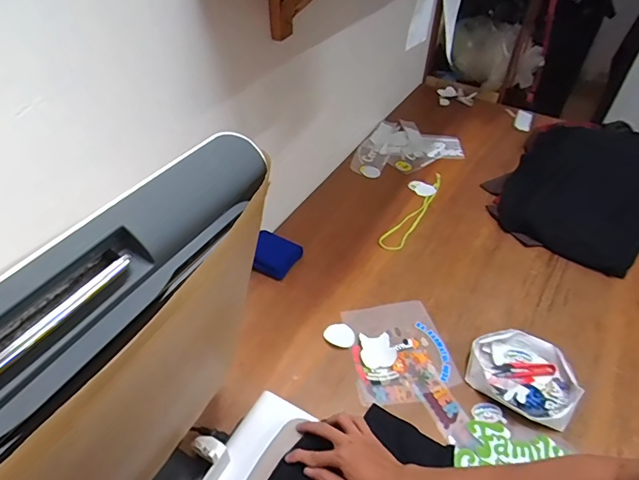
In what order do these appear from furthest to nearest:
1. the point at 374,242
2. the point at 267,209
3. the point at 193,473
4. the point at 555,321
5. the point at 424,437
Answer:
the point at 267,209 > the point at 374,242 > the point at 555,321 > the point at 424,437 > the point at 193,473

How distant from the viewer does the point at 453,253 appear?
1.086m

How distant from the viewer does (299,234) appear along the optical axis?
1.339 m

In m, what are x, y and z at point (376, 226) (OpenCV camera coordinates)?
(0.165, -0.040, 1.262)

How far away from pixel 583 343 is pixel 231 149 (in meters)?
0.883

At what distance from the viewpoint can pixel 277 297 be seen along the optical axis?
96.6 cm

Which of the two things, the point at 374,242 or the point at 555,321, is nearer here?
the point at 555,321

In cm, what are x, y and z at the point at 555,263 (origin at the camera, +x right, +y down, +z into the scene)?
(58.3, 5.7, 108.1)

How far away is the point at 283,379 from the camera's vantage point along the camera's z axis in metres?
0.837

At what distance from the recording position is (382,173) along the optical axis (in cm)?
132.9

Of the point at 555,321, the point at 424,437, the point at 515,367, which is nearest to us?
the point at 424,437

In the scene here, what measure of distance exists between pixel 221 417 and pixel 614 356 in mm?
793

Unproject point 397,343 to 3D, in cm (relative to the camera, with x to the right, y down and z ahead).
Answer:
(16.1, 21.2, 90.1)

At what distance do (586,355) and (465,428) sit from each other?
331 millimetres

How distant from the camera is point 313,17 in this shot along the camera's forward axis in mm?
1122

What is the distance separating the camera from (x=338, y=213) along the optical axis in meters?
1.323

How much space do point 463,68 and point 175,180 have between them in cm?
161.3

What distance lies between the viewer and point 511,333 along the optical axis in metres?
0.879

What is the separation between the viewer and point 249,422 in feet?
2.328

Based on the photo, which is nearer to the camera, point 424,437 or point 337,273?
point 424,437

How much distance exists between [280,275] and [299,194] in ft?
1.350

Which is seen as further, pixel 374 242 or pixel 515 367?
pixel 374 242

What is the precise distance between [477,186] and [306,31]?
2.148 ft
